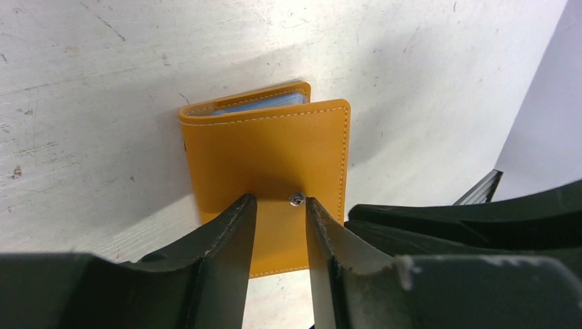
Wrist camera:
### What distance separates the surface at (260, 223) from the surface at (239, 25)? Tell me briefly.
Around 3.8 inches, point to point.

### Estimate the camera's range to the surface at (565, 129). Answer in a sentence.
It's roughly 19.4 inches from the lens.

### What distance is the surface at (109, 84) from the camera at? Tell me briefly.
Close to 4.3 inches.

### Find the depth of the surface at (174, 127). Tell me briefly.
About 5.3 inches.

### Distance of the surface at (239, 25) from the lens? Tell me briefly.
Roughly 5.2 inches.

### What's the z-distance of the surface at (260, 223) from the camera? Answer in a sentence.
Its depth is about 6.2 inches.

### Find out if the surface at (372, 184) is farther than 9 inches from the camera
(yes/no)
Yes.

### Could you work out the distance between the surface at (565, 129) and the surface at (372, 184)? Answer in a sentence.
It's about 17.6 inches.

